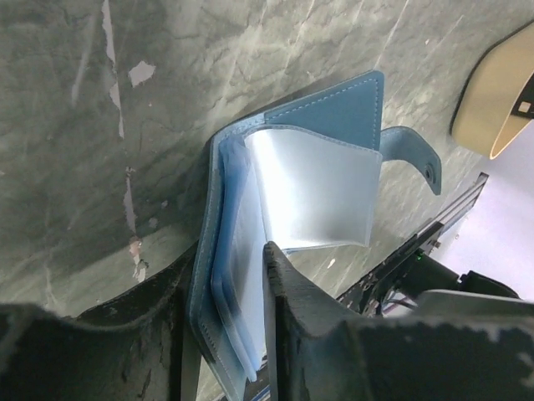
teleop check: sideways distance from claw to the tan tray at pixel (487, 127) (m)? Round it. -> right: 0.22 metres
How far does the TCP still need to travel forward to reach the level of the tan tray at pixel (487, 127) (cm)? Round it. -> 18 centimetres
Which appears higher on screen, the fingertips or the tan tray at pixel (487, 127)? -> the tan tray at pixel (487, 127)
